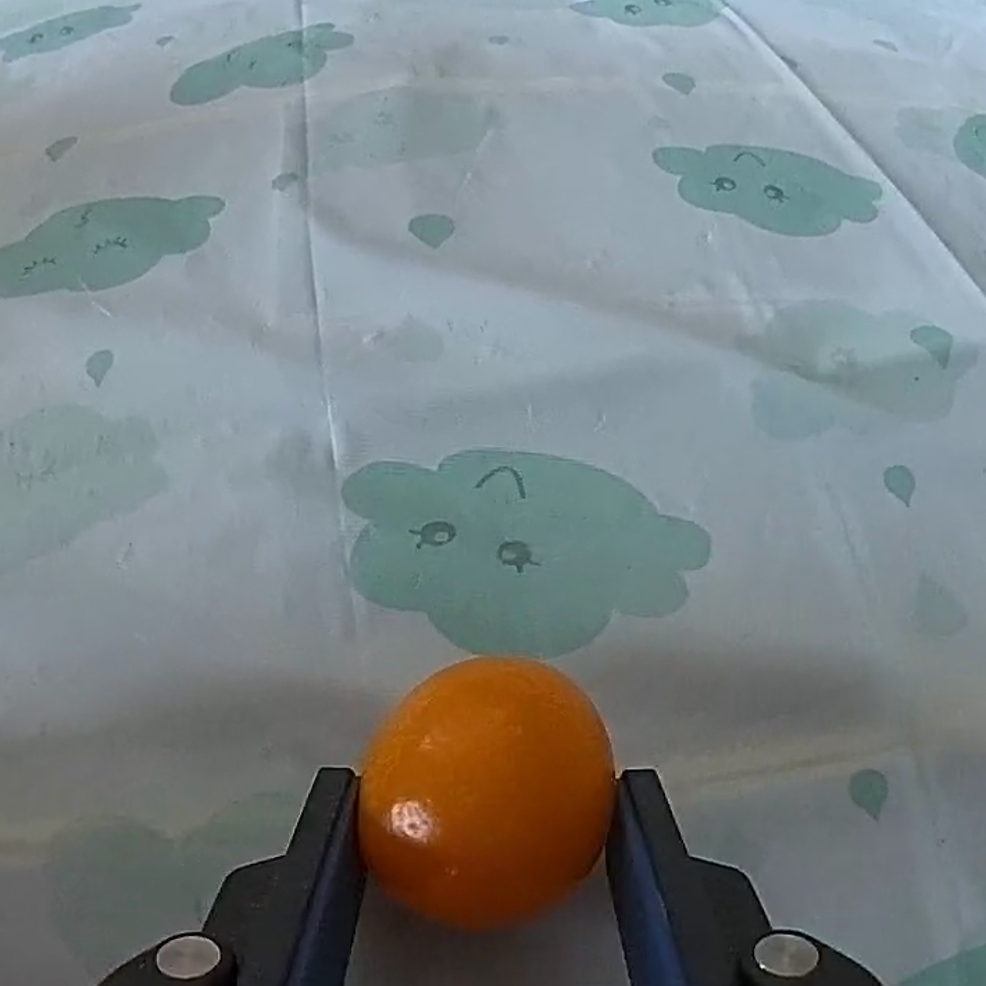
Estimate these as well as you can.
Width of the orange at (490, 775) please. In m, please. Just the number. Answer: 0.034
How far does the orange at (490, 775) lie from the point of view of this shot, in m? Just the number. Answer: 0.104
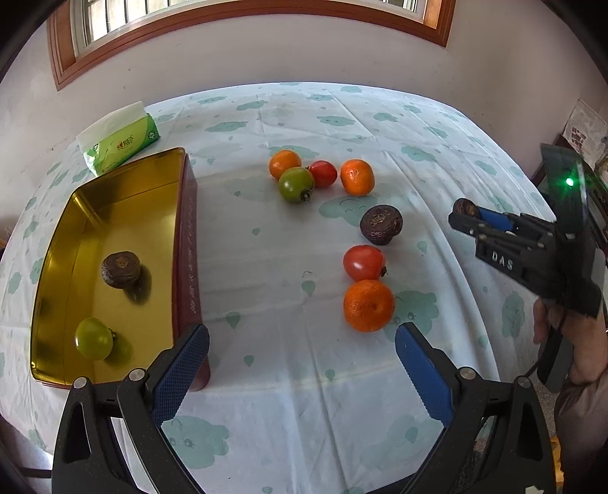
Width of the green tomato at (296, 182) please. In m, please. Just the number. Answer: 0.035
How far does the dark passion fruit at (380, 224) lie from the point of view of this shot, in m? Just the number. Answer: 0.198
